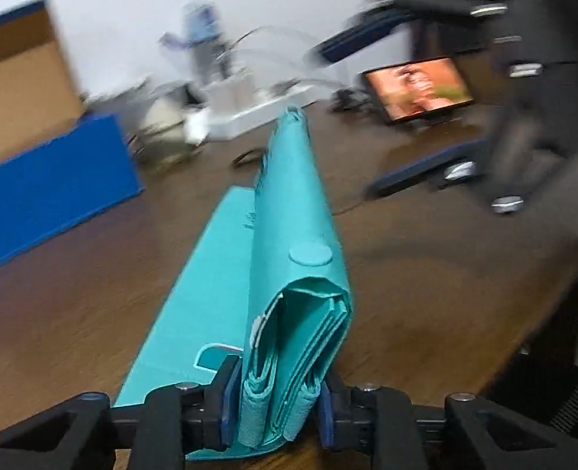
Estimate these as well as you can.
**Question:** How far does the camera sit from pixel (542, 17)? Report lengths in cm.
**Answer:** Around 16.4 cm

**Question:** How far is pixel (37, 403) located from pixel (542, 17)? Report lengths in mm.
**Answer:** Around 321 mm

